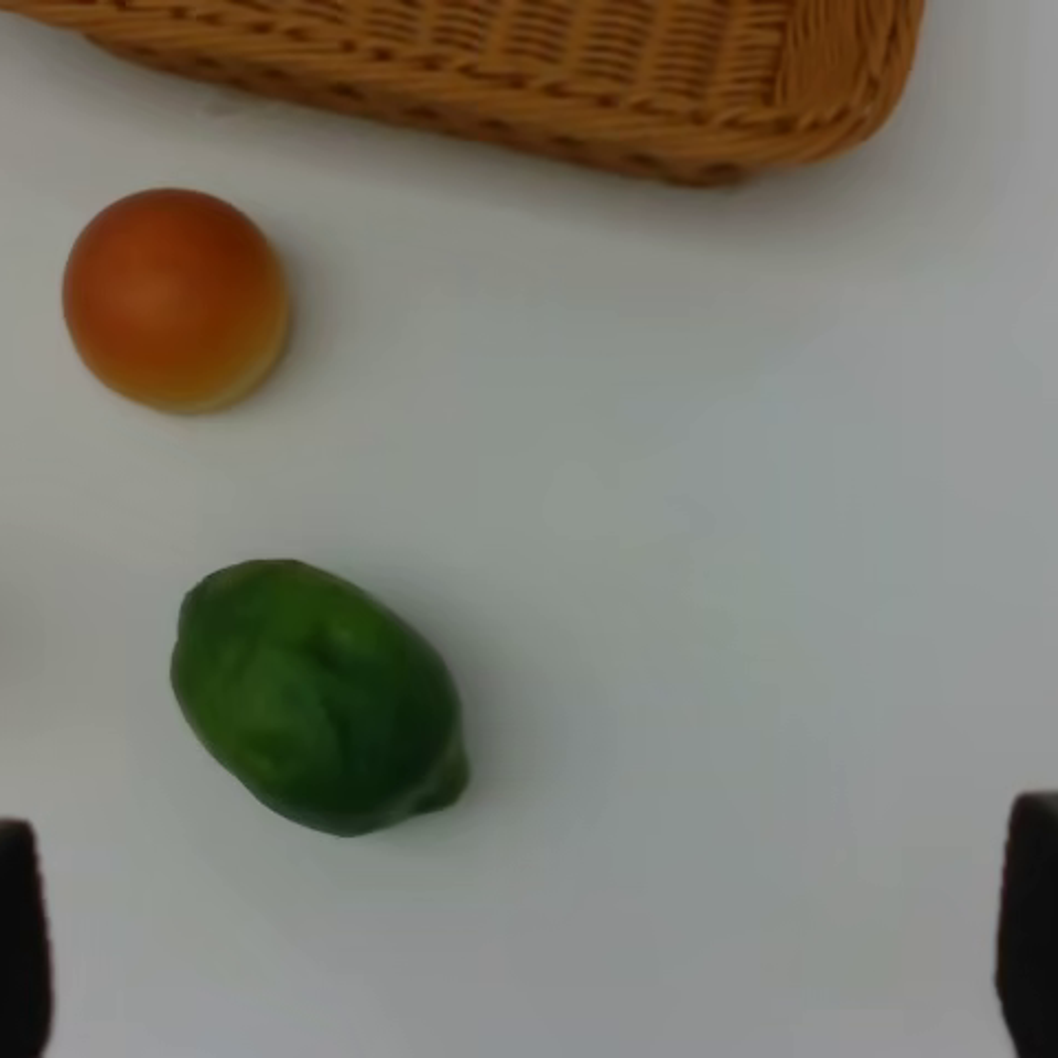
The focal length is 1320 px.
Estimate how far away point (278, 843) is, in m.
0.368
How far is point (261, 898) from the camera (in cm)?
36.3
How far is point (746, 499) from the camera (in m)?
0.397
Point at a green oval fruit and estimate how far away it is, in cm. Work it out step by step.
Position in the image: (309, 688)
Endpoints: (198, 585), (437, 810)
Size in the image = √((437 − 198)² + (810 − 585)²) = 328 px
Real size ≈ 8.5 cm
Depth = focal length × real size ÷ size in the image = 1320 × 8.5 ÷ 328 = 34.2 cm
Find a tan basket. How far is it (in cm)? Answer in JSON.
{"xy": [386, 60], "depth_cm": 37.9}
